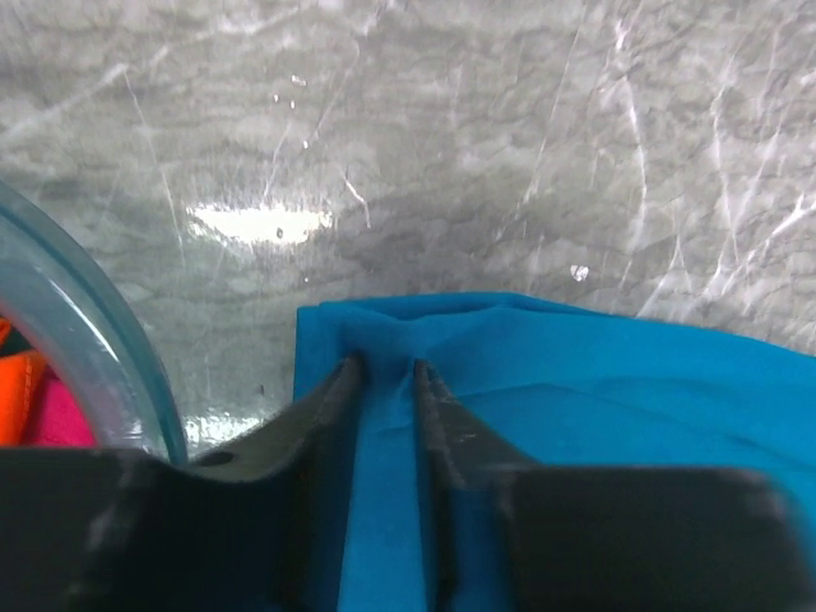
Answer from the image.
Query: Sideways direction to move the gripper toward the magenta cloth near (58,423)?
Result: left
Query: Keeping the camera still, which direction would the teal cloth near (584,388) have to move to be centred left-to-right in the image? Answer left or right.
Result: left
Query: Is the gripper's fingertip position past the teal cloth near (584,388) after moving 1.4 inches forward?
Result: yes
